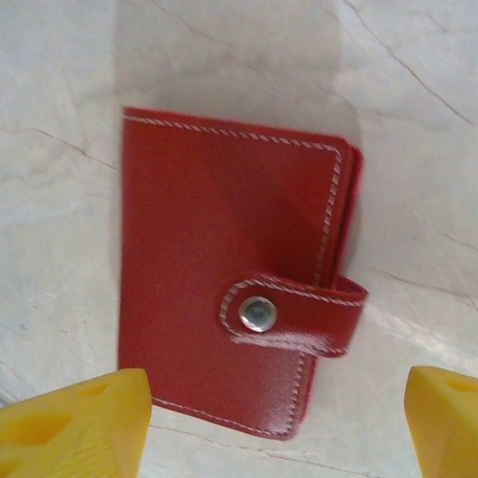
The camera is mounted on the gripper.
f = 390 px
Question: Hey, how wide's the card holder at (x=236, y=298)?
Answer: The span of the card holder at (x=236, y=298) from edge to edge is 74 mm.

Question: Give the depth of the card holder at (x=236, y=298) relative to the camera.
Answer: Along the camera's viewing axis, the card holder at (x=236, y=298) is 108 mm out.

